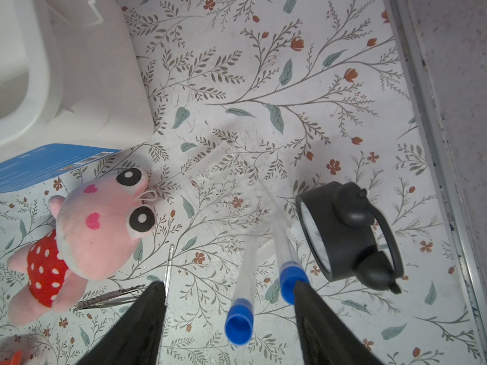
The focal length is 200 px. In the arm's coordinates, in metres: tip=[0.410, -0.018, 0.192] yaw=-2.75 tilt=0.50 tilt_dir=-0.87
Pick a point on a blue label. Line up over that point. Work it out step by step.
Blue label: pixel (19, 170)
Where the gripper would land: (250, 220)
Gap right in the image ≈ -0.242 m
Gap up in the image ≈ 0.060 m
Image right, in the arm's axes = (cos(yaw), sin(yaw)) = (cos(-2.75), sin(-2.75)) = (-0.924, -0.382)
Image up, in the arm's axes = (-sin(yaw), cos(yaw)) = (0.382, -0.924)
Move = gap right · image right + gap up · image up = -0.242 · (-0.924, -0.382) + 0.060 · (0.382, -0.924) = (0.247, 0.037) m
New position = tip + move = (0.410, -0.018) + (0.247, 0.037) = (0.657, 0.019) m
Length of the move = √(0.247² + 0.037²) = 0.250 m
Already lined up (within 0.02 m)? 0.250 ≥ 0.02, so no
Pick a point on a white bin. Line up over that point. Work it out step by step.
White bin: pixel (44, 79)
Where the gripper would land: (250, 220)
Gap right in the image ≈ -0.102 m
Gap up in the image ≈ 0.103 m
Image right, in the arm's axes = (cos(yaw), sin(yaw)) = (cos(-2.75), sin(-2.75)) = (-0.924, -0.382)
Image up, in the arm's axes = (-sin(yaw), cos(yaw)) = (0.382, -0.924)
Move = gap right · image right + gap up · image up = -0.102 · (-0.924, -0.382) + 0.103 · (0.382, -0.924) = (0.134, -0.056) m
New position = tip + move = (0.410, -0.018) + (0.134, -0.056) = (0.544, -0.074) m
Length of the move = √(0.134² + (-0.056)²) = 0.145 m
Already lined up (within 0.02 m)? 0.145 ≥ 0.02, so no
